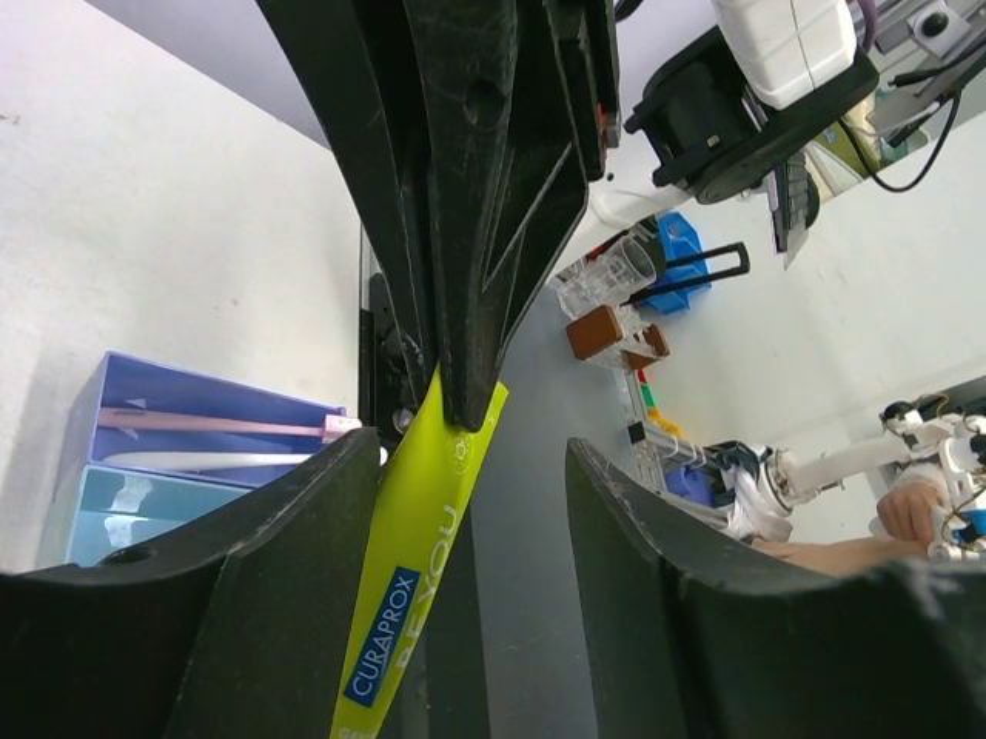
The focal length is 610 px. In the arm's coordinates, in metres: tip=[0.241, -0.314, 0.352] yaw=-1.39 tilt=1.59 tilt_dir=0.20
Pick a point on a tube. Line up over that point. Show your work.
Tube: pixel (413, 585)
Going straight down, the gripper lands at: (448, 458)
Gap right in the image ≈ 0.004 m
Gap up in the image ≈ -0.027 m
Image right, in the arm's axes = (cos(yaw), sin(yaw)) = (cos(-1.39), sin(-1.39)) = (0.180, -0.984)
Image up, in the arm's axes = (-sin(yaw), cos(yaw)) = (0.984, 0.180)
Move = gap right * image right + gap up * image up = 0.004 * (0.180, -0.984) + (-0.027) * (0.984, 0.180) = (-0.026, -0.009) m
Target = tip + move = (0.241, -0.314) + (-0.026, -0.009) = (0.215, -0.323) m
Length of the move = sqrt((-0.026)^2 + (-0.009)^2) = 0.028 m
Lined up to begin with (within 0.02 m)? 0.028 >= 0.02, so no
